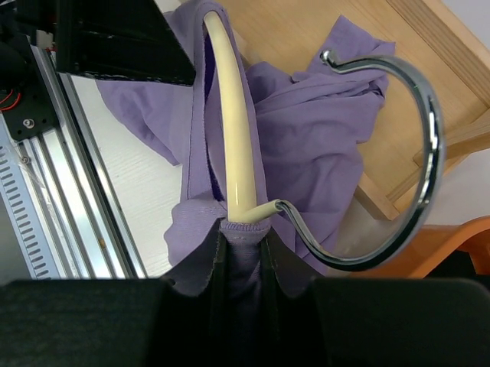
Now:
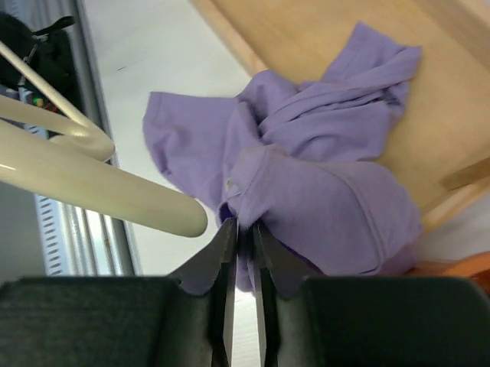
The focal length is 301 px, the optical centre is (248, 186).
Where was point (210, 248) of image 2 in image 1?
on the gripper
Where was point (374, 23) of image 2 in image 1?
[352, 18]
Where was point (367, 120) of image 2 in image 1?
[361, 109]
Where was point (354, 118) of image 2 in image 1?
[351, 108]
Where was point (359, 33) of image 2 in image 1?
[341, 26]
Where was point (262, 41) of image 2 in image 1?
[249, 30]
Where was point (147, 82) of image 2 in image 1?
hidden
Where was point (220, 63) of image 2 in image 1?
hidden
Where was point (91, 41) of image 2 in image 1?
hidden
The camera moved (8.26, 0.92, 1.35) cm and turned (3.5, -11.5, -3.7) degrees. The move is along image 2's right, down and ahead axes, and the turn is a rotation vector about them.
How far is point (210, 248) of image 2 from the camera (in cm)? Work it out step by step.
In image 1: it moves with the camera, so can't triangulate
Estimated depth ≈ 10.4 cm
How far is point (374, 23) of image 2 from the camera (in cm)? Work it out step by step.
In image 1: (352, 18)
Lens distortion: small
Without the rotation = (352, 18) rotated by (-3.5, 11.5, 3.7) degrees = (432, 36)
Shift in x = 432 - 374 = 58 px
Pixels from centre = 432 - 248 = 184 px
Depth = (focal length × move right - pixels from centre × move ahead) / shift = (301 × 8.26 - 184 × 1.35) / 58 = (2486.26 - 248.4) / 58 = 2237.86 / 58 = 38.6 cm
